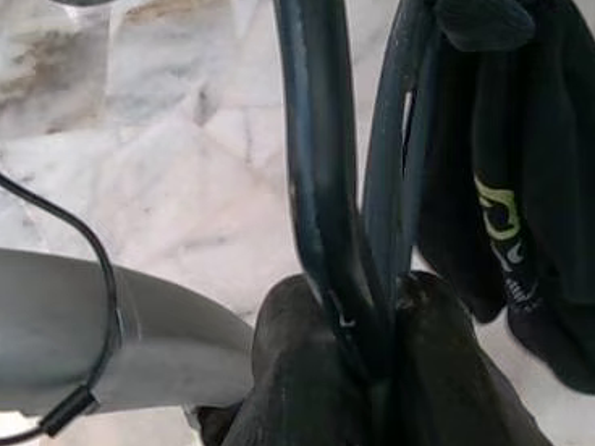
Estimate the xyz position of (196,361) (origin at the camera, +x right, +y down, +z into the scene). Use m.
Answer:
(-0.065, 0.090, 0.419)

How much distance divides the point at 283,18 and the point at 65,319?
1.044 ft

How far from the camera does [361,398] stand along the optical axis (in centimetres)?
6.6

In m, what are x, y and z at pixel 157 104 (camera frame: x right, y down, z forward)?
(-0.284, -0.240, 1.357)

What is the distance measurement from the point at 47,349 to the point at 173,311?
87 millimetres

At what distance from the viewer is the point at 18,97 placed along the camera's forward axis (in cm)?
152.9

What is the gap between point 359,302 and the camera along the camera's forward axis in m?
0.067

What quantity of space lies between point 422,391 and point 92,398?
329 millimetres

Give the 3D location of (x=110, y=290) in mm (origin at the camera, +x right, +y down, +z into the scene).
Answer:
(-106, 39, 372)

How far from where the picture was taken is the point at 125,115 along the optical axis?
1.369 metres

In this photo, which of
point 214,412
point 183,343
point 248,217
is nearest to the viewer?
point 183,343

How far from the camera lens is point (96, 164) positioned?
1318 millimetres

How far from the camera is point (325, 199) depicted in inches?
2.49

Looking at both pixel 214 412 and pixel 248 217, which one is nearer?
pixel 214 412

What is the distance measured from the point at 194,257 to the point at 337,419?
1.062 m

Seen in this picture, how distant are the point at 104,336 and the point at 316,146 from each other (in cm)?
32.5

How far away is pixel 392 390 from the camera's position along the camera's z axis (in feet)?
0.227

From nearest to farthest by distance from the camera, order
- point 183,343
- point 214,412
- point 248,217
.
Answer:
point 183,343, point 214,412, point 248,217

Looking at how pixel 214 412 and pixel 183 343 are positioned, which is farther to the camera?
pixel 214 412

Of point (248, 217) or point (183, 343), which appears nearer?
point (183, 343)

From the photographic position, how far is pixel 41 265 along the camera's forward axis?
36.3 centimetres

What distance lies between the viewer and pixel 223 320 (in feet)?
1.487
